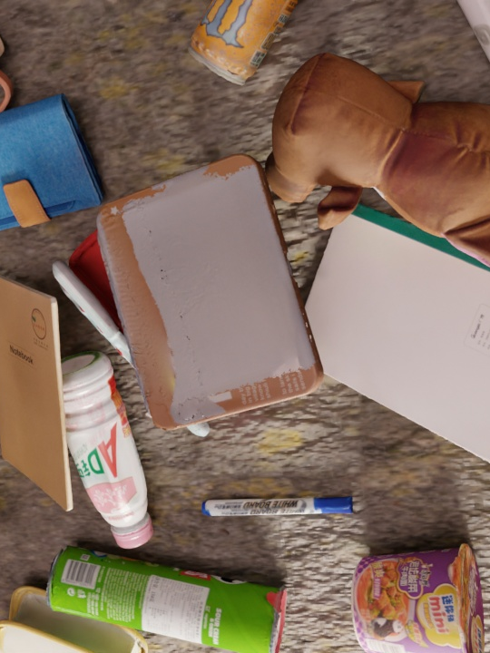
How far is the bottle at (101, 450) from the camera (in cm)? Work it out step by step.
Opposite edges: (74, 354), (132, 548)
True size: about 19.8 cm
Size in the image = sqrt((132 - 74)^2 + (548 - 354)^2) = 202 px
Focal length: about 830 px
Distance from the camera = focal length * true size / size in the image = 830 * 19.8 / 202 = 81.4 cm
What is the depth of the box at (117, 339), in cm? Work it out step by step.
Opposite edges: (86, 238), (203, 437)
True size: about 20.5 cm
Size in the image = sqrt((203 - 86)^2 + (437 - 238)^2) = 231 px
Distance from the camera = focal length * true size / size in the image = 830 * 20.5 / 231 = 73.7 cm
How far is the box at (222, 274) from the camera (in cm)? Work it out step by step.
Opposite edges: (170, 178), (242, 412)
True size: about 18.5 cm
Size in the image = sqrt((242 - 170)^2 + (412 - 178)^2) = 245 px
Distance from the camera = focal length * true size / size in the image = 830 * 18.5 / 245 = 62.7 cm
